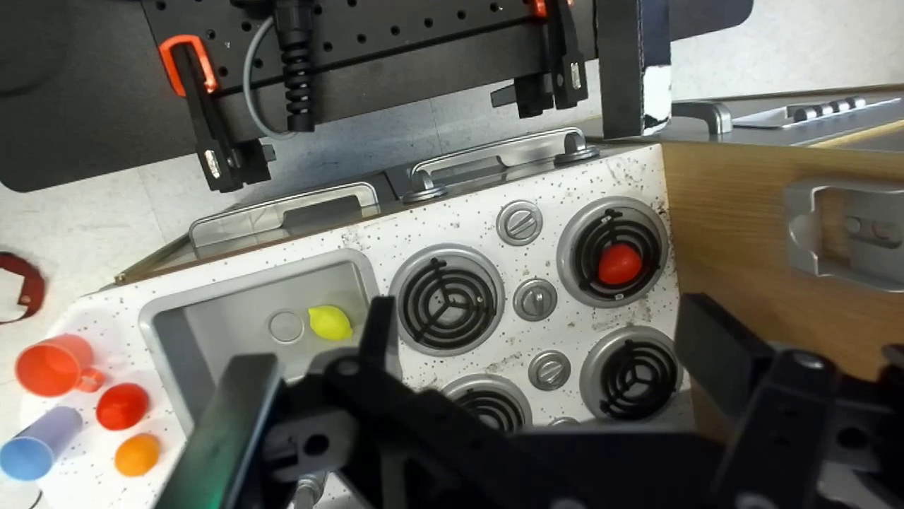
To tow the handle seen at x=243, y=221 toward the nearer side edge of the picture, do you pull it right?
No

Numbering the items starting from the image's right edge, which gets number 1, the orange ball seen at x=139, y=449 or the red ball seen at x=619, y=260?
The red ball

Suppose a robot must pull the blue cup seen at x=30, y=453, not push it, so it lines up with the image centre. Which side of the blue cup seen at x=30, y=453 should the gripper hold, right or left?
Right

Does moving the red ball seen at x=619, y=260 leftward, as the camera sees it, eat into the gap between it and the handle?
Yes

If the blue cup seen at x=30, y=453 were pushed a little toward the left edge of the frame, would it get farther from the centre?
Yes

Moving straight at a fixed speed, which of the handle or the orange-red handled cup seen at x=54, y=370 would take the camera more seconds to touch?
The handle

